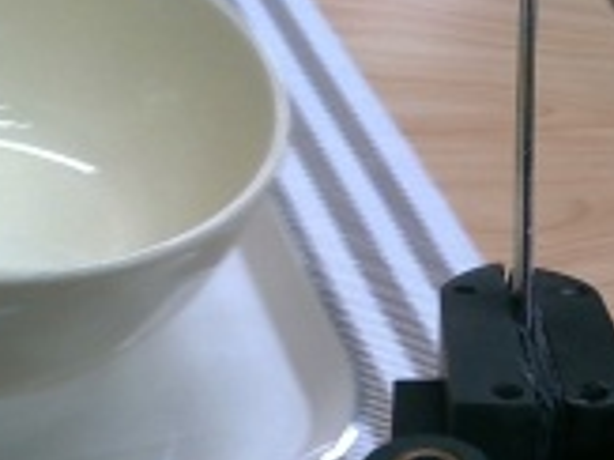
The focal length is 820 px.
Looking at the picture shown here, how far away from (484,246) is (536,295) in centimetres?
18.3

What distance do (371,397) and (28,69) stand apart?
121 millimetres

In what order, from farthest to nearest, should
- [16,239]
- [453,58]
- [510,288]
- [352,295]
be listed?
[453,58] → [352,295] → [16,239] → [510,288]

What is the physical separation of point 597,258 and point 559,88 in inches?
4.77

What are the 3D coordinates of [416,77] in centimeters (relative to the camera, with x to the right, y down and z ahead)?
(4.8, -6.5, 35.2)

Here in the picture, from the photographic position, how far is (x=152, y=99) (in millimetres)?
217

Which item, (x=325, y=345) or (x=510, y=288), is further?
(x=325, y=345)

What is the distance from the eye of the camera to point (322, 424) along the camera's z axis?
21.0 cm

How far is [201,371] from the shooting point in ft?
0.693

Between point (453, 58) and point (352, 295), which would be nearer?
point (352, 295)

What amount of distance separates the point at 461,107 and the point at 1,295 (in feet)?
0.812

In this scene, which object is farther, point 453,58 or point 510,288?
point 453,58

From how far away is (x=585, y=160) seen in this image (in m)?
0.347

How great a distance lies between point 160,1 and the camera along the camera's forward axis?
0.697 feet

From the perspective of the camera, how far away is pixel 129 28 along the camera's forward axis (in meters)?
0.216

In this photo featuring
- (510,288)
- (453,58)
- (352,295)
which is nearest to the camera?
(510,288)

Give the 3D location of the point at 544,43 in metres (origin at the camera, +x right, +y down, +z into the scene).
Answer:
(0.124, -0.097, 0.418)

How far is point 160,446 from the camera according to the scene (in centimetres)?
19.4

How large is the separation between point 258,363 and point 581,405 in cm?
14.8

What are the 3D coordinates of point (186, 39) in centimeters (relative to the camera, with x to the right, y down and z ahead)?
(-2.8, -4.6, 21.0)

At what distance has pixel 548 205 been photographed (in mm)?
314

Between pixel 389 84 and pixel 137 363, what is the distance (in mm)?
178

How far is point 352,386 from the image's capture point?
0.727ft
